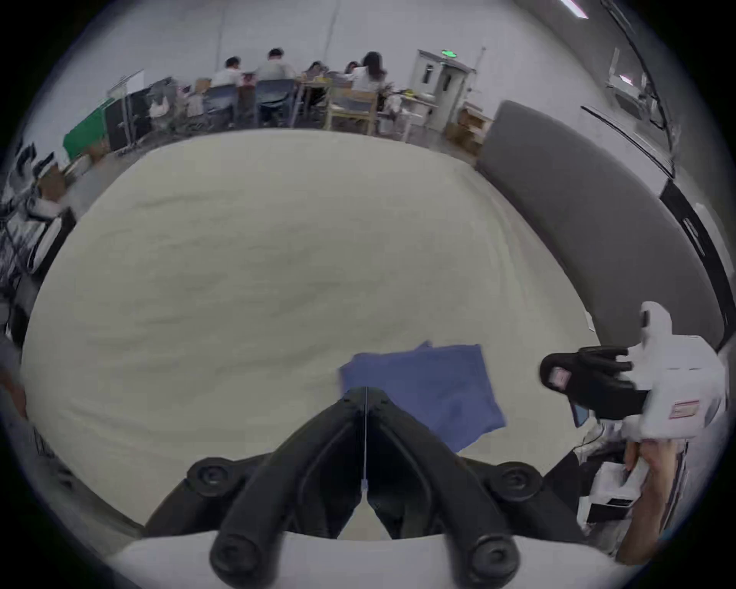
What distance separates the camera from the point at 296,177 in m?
0.549

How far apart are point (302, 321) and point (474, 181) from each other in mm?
1032

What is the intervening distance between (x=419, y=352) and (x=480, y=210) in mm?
626

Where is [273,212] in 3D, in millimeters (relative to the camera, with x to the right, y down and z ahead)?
(-210, -185, 435)

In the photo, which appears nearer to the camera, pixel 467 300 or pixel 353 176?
pixel 467 300

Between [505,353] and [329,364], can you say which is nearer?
[329,364]

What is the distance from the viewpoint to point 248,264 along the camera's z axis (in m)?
0.343

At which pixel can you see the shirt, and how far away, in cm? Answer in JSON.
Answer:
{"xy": [438, 392], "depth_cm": 28.0}

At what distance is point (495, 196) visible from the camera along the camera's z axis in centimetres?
84.0

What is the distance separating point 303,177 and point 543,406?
0.811 metres

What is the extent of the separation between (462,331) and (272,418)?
324 millimetres

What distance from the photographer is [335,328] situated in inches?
12.36

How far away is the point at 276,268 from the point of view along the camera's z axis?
351mm

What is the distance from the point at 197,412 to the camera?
196mm

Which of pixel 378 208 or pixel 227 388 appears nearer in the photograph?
pixel 227 388

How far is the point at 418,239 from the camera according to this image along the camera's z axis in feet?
1.577

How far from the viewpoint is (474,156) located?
399.0cm

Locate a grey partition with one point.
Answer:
[577,223]

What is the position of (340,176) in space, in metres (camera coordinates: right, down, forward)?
(-0.085, -0.363, 0.597)
